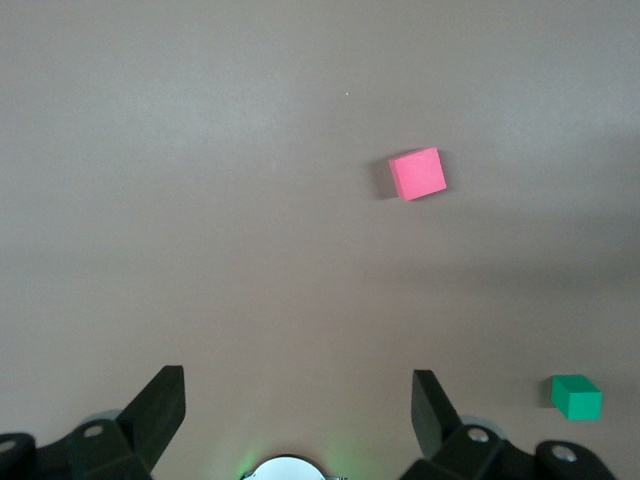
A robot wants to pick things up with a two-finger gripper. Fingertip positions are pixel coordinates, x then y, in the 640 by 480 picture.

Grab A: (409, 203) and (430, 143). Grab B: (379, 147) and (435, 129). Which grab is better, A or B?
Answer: A

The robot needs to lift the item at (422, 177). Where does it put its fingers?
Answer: [[389, 181], [443, 164]]

